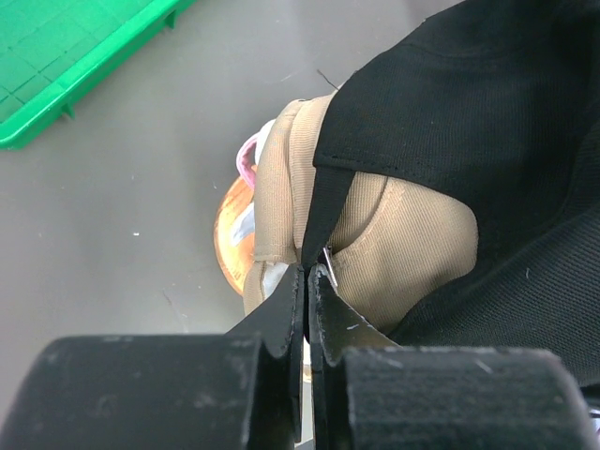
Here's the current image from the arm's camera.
So how far away from us is the spot at (386, 57) in this picture, in cm? Round it. Say it as you would aloud.
Seventeen centimetres
I'm trying to figure out if the spot at (314, 67) or the spot at (437, 224) is closer to the camera. Which?
The spot at (437, 224)
Depth of the spot at (98, 161) from the viewer, in cm? Round it. Say it as you would aloud.
Thirty-one centimetres
Estimate the camera's range to the spot at (91, 67). Answer in cm. Round it. Say it as you would aloud.
Twenty-six centimetres
Compared with the spot at (409, 168), is the spot at (50, 93) closer to the camera? (yes/no)
No
